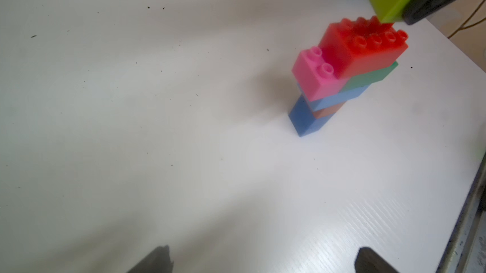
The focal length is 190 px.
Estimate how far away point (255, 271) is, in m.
0.160
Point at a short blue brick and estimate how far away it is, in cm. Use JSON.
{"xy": [307, 124], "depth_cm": 20.8}
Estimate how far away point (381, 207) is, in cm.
21.6
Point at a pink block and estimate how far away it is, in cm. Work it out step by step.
Pixel: (320, 84)
Edge pixels: (297, 57), (334, 94)
Apparent span = √((334 - 297)² + (94 - 57)²) = 52 px
Real span ≈ 4.2 cm
Depth = focal length × real span / apparent span = 190 × 4.2 / 52 = 15.3 cm
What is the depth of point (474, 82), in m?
0.390
